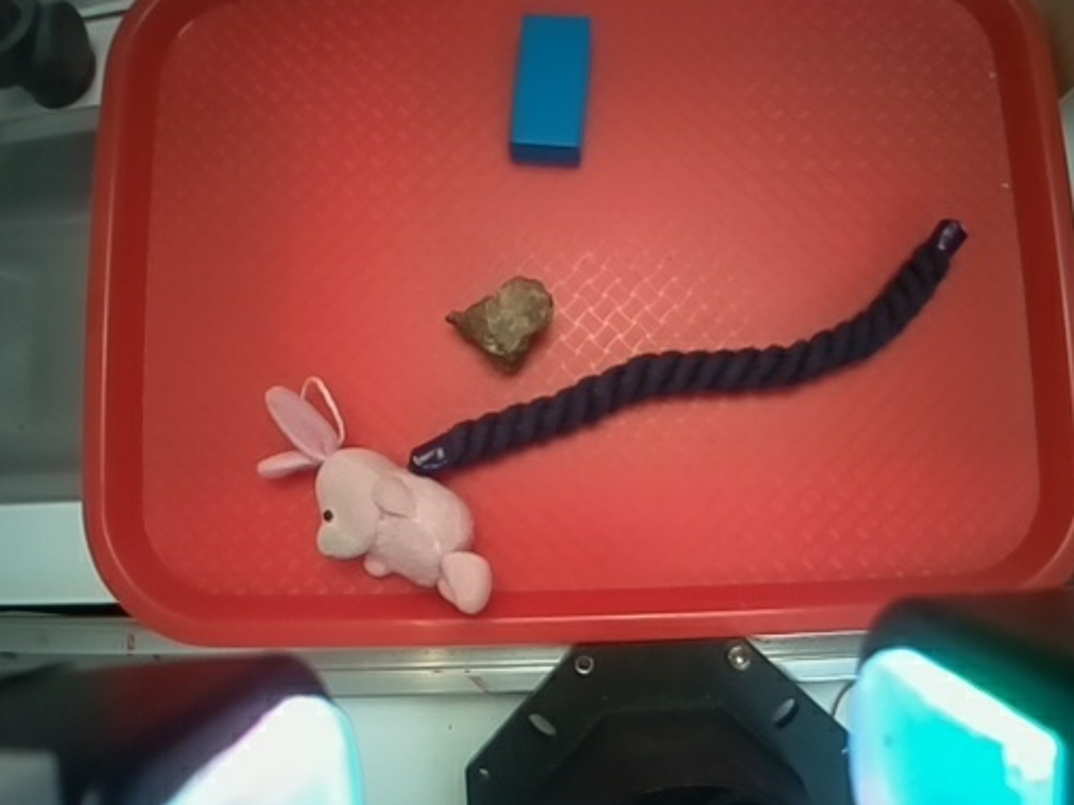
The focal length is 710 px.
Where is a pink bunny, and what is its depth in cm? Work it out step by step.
Position in the image: (388, 516)
Opposite edges: (292, 442), (484, 604)
Apparent size = √((484 − 292)² + (604 − 442)²) = 251 px
Physical size ≈ 10.7 cm
Distance = focal length × physical size ÷ apparent size = 710 × 10.7 ÷ 251 = 30.3 cm
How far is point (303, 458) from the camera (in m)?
0.289
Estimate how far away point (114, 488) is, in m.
0.281
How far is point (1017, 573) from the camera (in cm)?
28.5
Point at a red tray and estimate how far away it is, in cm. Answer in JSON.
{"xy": [312, 192], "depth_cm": 30.1}
